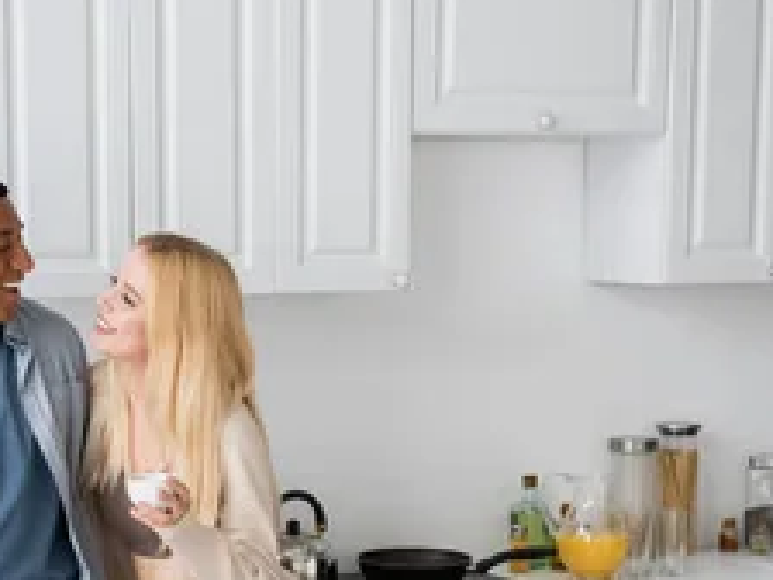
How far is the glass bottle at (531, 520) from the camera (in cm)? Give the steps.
Endpoints: (532, 473), (532, 566)
Actual span ~ 19.0 cm
Span in the image = 566 - 473 = 93 px
Focal length ~ 2200 px
Distance from the camera = focal length * actual span / span in the image = 2200 * 19.0 / 93 = 449.5 cm
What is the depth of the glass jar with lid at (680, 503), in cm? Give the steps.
Endpoints: (677, 421), (677, 566)
Actual span ~ 29.9 cm
Span in the image = 566 - 421 = 145 px
Distance from the camera = focal length * actual span / span in the image = 2200 * 29.9 / 145 = 453.7 cm
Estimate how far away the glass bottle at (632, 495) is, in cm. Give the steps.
Endpoints: (632, 434), (632, 571)
Actual span ~ 27.7 cm
Span in the image = 571 - 434 = 137 px
Distance from the camera = focal length * actual span / span in the image = 2200 * 27.7 / 137 = 444.8 cm
